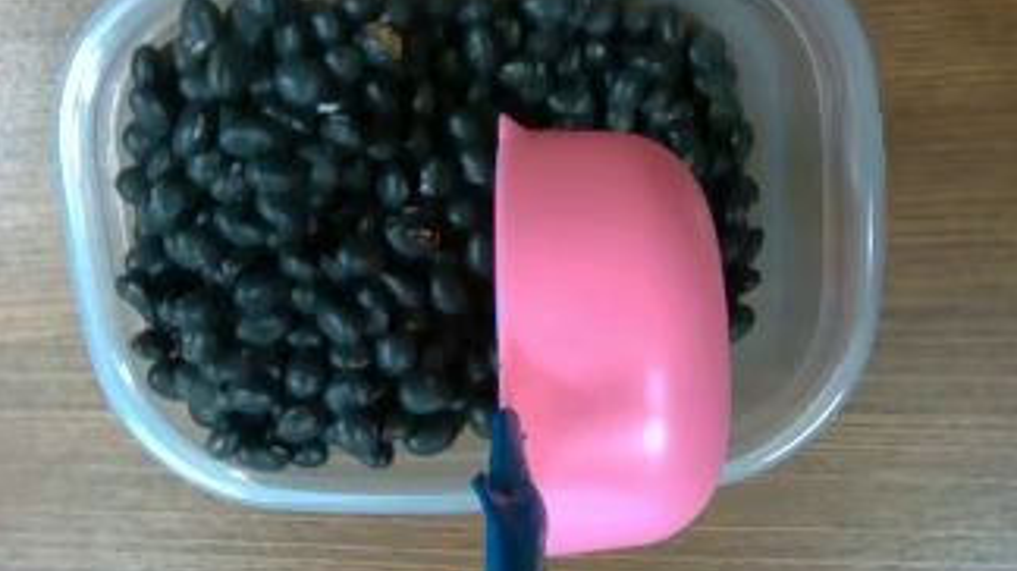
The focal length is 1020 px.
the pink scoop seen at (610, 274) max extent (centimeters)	7
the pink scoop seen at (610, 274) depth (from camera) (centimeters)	15
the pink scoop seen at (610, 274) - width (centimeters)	3
